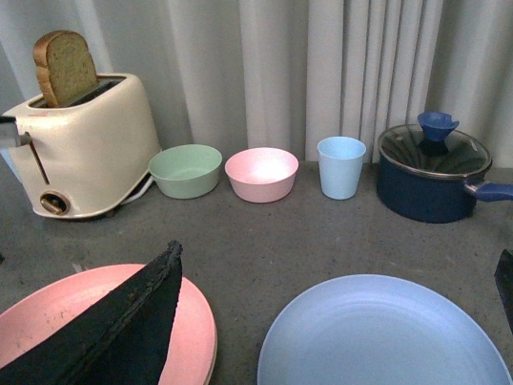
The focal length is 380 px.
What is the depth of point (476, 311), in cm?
42.3
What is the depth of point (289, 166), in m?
0.627
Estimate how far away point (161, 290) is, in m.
0.087
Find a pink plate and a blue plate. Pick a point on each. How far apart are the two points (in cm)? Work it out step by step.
Pink plate: pixel (195, 332), depth ~ 36.8 cm
Blue plate: pixel (381, 343), depth ~ 37.9 cm
Offset across the image ~ 18.4 cm
Depth offset = 37.9 - 36.8 = 1.1 cm
Straight-line distance = sqrt(offset across the image**2 + depth offset**2) = sqrt(18.4**2 + 1.1**2) = 18.4 cm
